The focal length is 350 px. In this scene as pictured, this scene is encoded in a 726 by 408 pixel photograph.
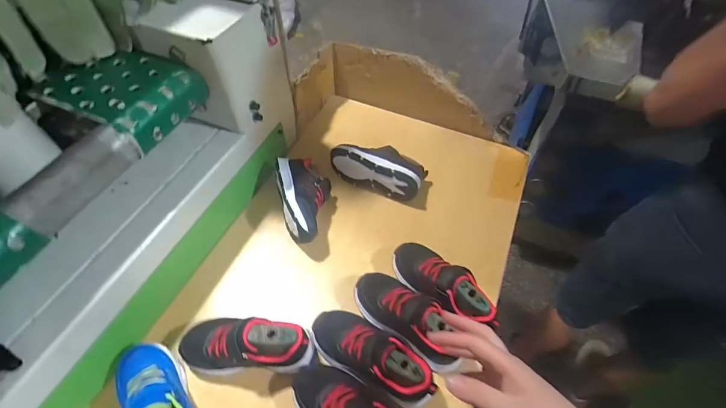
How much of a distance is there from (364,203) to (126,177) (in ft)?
1.277

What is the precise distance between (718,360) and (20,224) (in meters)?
1.174

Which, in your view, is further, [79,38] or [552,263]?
[552,263]

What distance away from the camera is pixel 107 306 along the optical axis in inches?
17.54

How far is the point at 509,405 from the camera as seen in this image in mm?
311

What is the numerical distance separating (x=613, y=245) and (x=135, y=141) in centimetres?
88.1

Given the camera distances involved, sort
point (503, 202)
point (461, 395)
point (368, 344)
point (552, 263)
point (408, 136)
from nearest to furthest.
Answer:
point (461, 395), point (368, 344), point (503, 202), point (408, 136), point (552, 263)

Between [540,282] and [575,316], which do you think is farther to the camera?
[540,282]

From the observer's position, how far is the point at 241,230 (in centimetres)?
63.2

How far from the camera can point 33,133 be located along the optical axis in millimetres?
456

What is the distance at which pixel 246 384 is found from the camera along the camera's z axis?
1.595 ft

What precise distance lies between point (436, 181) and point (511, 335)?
792 mm

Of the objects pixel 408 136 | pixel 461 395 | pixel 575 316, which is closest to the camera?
pixel 461 395

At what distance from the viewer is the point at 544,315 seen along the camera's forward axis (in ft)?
3.565

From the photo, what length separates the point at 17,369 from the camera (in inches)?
15.04

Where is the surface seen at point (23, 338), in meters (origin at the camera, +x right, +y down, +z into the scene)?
(-0.387, 0.153, 0.399)

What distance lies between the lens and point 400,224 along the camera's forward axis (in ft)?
2.151

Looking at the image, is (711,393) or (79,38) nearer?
(79,38)

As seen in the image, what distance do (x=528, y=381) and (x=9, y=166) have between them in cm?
63.4

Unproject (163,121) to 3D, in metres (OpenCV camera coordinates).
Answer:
(-0.271, -0.112, 0.475)

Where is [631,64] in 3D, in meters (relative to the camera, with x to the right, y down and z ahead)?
(0.485, -0.253, 0.631)

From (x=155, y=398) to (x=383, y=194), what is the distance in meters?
0.458

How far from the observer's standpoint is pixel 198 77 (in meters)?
0.516
